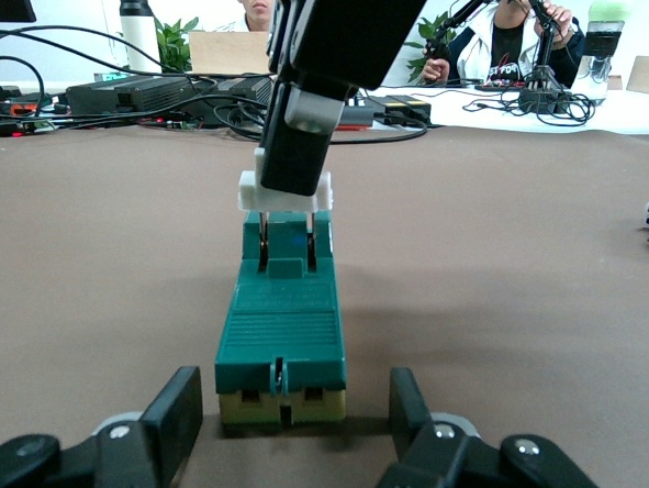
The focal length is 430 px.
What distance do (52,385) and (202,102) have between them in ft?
1.792

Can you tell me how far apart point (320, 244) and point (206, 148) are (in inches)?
14.68

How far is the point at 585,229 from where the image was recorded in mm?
305

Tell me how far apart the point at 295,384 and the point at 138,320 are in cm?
10.6

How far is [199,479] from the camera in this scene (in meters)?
0.132

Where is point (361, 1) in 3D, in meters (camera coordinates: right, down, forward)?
(0.011, -0.073, 0.127)

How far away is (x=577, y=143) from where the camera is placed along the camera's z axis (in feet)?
1.836

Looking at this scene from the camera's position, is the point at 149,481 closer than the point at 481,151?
Yes

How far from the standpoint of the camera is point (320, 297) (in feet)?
0.561

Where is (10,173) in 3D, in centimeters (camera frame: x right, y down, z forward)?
(-32.0, -7.2, 43.4)

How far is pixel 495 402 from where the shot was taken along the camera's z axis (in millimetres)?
160

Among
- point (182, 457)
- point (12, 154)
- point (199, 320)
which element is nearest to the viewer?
point (182, 457)

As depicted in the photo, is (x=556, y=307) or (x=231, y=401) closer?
(x=231, y=401)

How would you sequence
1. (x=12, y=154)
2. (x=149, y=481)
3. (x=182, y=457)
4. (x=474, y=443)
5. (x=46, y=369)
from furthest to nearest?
(x=12, y=154) → (x=46, y=369) → (x=182, y=457) → (x=474, y=443) → (x=149, y=481)

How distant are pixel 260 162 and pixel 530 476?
0.470 ft

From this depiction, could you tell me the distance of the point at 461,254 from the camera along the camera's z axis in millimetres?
270

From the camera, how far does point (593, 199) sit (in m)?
0.364

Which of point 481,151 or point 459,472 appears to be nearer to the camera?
point 459,472

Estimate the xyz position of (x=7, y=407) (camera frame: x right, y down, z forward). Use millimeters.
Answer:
(-118, 61, 159)

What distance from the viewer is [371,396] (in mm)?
163

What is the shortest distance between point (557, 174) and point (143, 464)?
1.500 ft

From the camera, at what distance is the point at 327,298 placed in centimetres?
17.0

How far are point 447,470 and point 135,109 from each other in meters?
0.711
